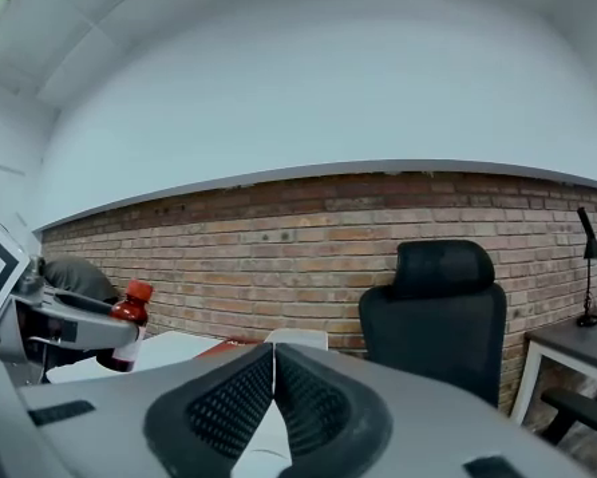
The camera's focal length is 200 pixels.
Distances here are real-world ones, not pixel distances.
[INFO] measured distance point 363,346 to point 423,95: 37.3in
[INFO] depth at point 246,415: 3.0in
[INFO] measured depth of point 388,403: 2.1in
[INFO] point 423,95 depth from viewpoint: 23.6in
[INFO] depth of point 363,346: 27.0in
